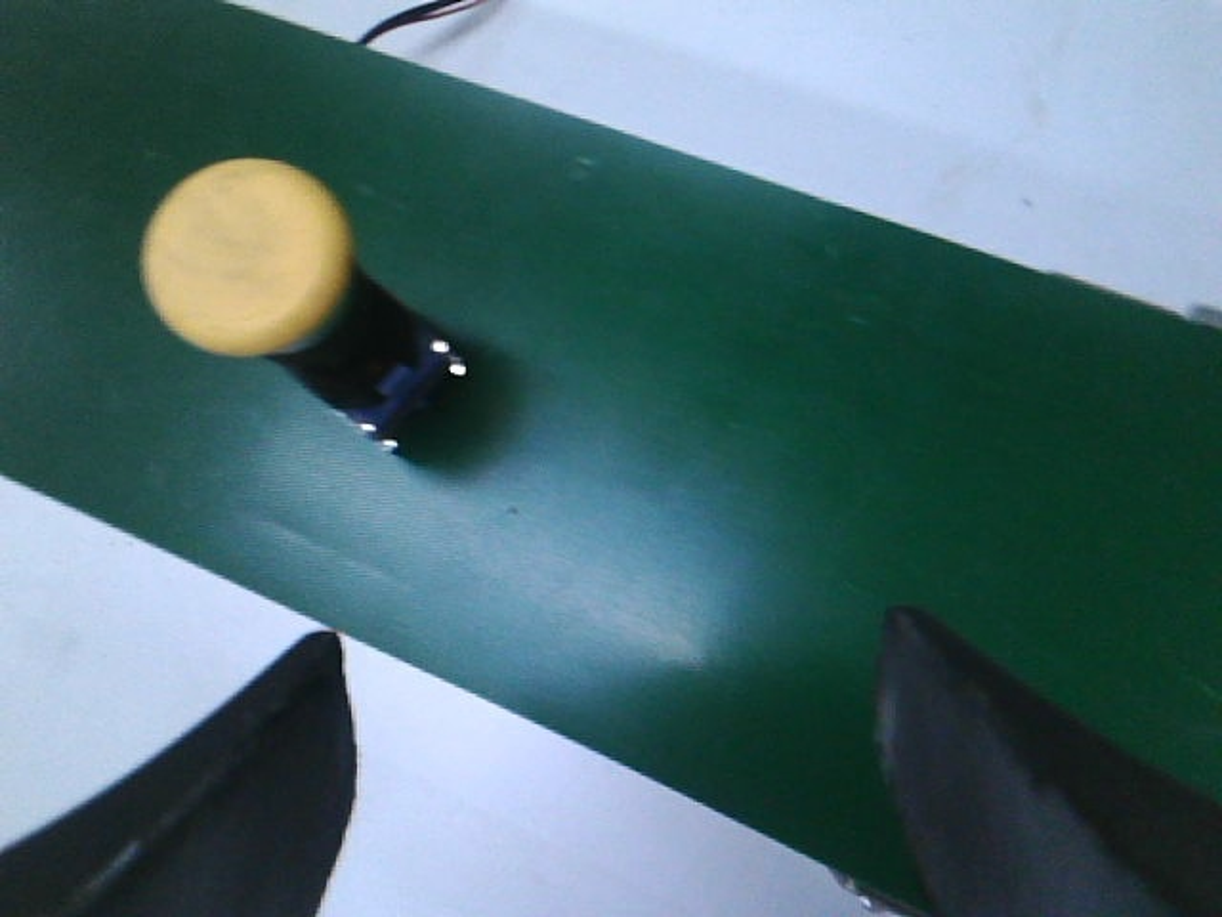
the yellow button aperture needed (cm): 3.6
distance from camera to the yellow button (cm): 16.2
